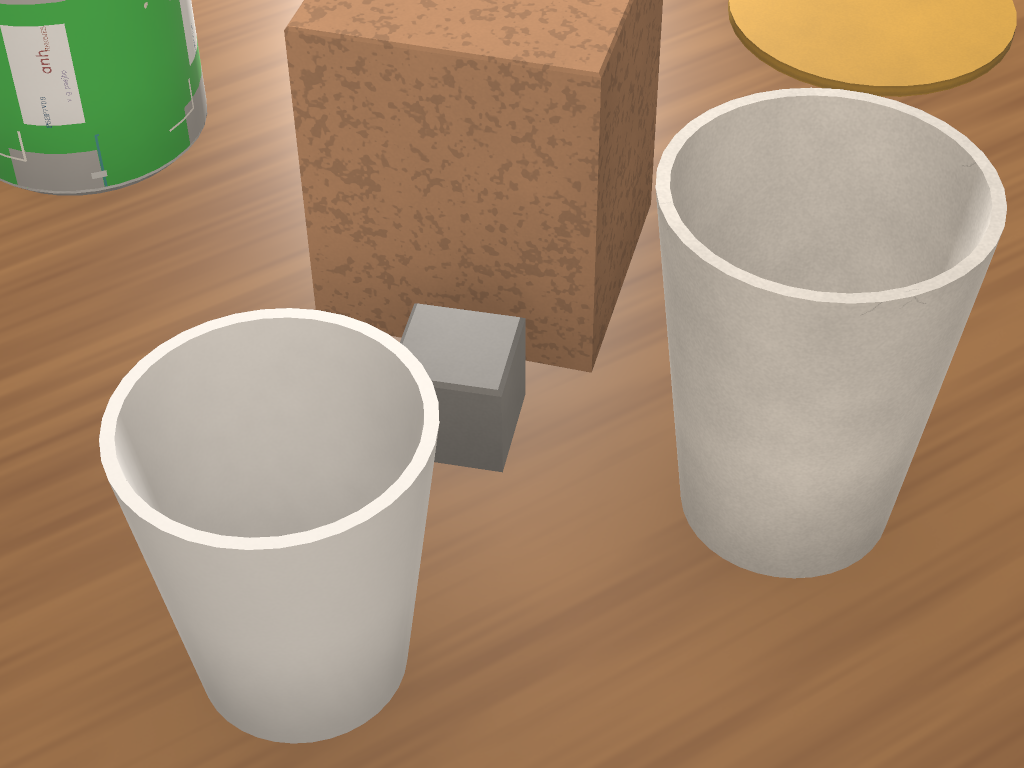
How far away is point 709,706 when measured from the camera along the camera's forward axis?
0.40 m

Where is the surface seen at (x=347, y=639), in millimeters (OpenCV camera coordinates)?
(-34, 52, 363)

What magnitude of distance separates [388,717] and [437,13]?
16.6 cm

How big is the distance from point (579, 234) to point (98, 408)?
13.5 centimetres

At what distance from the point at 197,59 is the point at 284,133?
0.116ft

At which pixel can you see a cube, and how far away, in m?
(471, 380), 0.431 m

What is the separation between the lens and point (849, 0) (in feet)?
1.96

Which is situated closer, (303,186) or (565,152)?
(565,152)

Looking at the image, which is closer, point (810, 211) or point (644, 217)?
point (810, 211)

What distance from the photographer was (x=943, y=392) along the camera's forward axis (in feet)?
1.53

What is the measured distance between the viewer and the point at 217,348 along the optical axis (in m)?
0.38

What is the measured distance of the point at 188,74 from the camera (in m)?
0.53

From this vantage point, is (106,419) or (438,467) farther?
(438,467)

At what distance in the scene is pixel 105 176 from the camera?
523 mm

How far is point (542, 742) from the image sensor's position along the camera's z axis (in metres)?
0.39

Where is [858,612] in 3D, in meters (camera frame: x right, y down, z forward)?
(0.081, 0.053, 0.415)

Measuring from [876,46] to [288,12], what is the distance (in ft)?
0.64

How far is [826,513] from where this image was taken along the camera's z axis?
0.40 m
